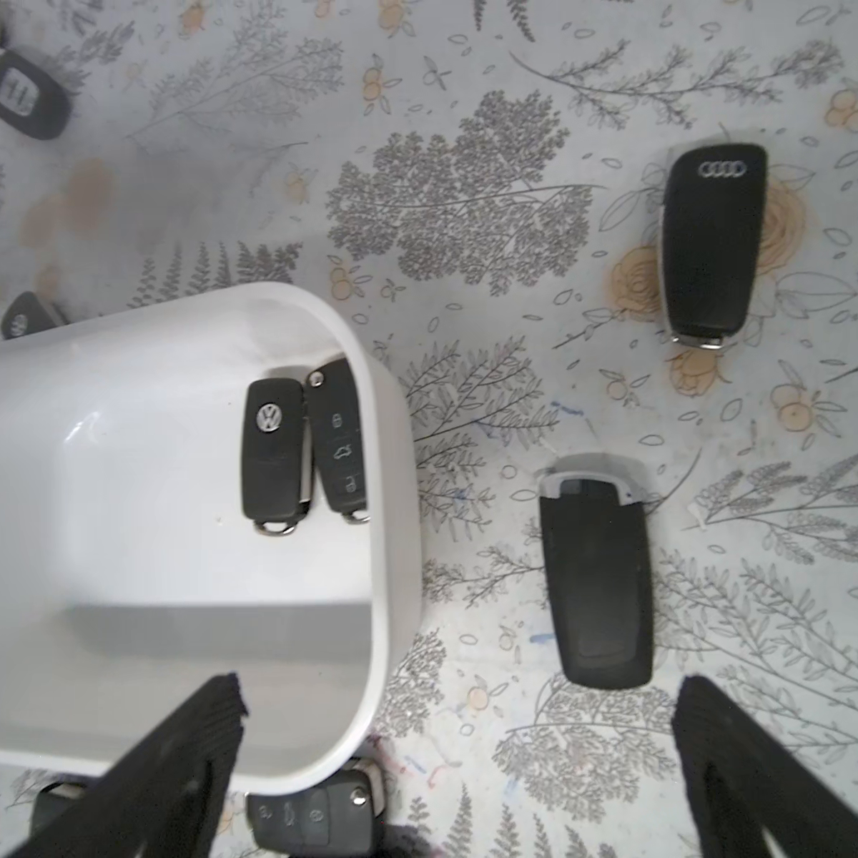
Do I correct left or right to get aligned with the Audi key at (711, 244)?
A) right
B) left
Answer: A)
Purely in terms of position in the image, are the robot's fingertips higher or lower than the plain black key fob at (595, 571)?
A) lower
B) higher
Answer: A)
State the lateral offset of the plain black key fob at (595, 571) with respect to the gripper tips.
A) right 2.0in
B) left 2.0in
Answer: A)
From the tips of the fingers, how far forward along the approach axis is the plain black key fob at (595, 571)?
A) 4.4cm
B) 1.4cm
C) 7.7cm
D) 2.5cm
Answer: C)
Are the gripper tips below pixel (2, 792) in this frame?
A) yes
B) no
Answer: B)
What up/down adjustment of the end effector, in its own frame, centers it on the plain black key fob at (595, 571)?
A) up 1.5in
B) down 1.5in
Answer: B)
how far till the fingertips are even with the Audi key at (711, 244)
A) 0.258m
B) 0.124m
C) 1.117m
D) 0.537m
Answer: B)
